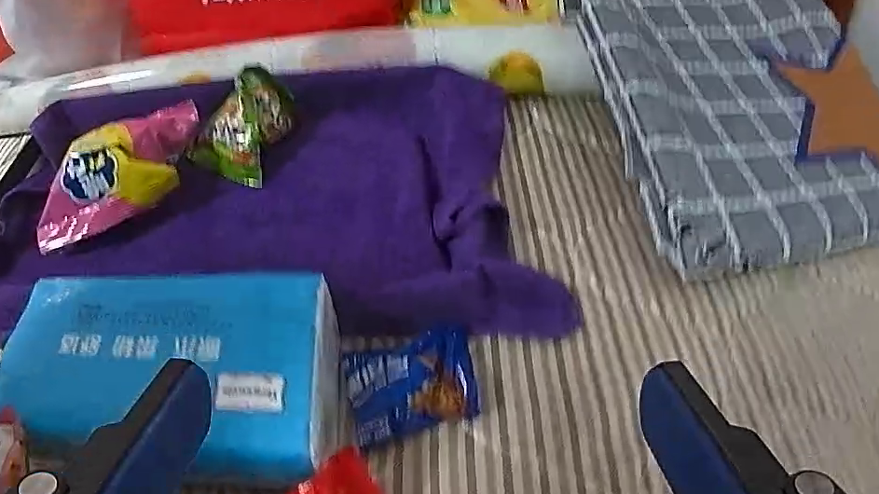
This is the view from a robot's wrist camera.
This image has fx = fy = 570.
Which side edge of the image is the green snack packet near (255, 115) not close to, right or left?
right
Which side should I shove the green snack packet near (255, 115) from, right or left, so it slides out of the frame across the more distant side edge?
left
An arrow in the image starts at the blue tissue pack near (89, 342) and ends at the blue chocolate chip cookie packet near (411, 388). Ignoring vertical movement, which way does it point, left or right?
right
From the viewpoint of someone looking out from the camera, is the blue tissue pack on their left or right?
left
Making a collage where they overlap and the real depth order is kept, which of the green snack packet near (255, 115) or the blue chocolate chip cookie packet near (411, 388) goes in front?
the blue chocolate chip cookie packet
